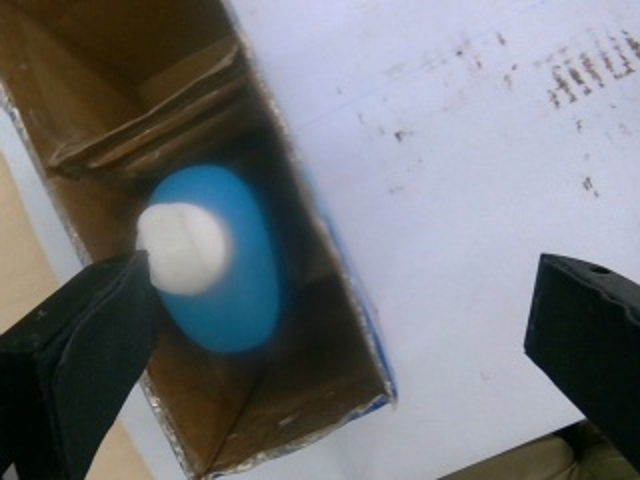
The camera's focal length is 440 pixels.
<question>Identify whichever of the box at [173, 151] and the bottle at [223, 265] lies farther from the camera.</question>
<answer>The box</answer>
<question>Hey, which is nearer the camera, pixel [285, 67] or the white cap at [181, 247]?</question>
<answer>The white cap at [181, 247]</answer>
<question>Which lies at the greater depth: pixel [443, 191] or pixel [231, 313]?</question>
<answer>Pixel [443, 191]</answer>
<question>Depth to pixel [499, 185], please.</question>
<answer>0.336 meters</answer>
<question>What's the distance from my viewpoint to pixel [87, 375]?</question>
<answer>0.068 meters</answer>
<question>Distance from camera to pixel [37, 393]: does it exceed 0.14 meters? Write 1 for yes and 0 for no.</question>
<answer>0</answer>
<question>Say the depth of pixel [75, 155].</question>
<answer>0.187 meters</answer>
